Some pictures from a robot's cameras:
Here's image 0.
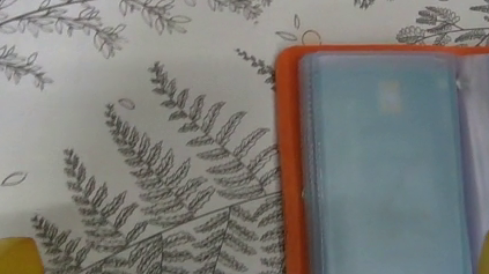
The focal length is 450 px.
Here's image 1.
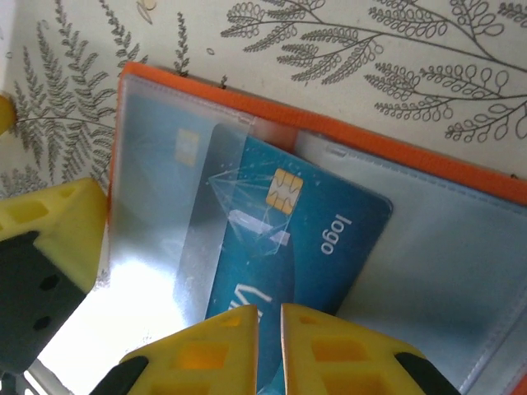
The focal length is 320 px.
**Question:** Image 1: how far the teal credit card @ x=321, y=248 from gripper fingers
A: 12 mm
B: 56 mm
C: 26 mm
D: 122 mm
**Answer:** C

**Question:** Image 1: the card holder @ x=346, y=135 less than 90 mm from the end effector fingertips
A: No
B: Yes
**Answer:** B

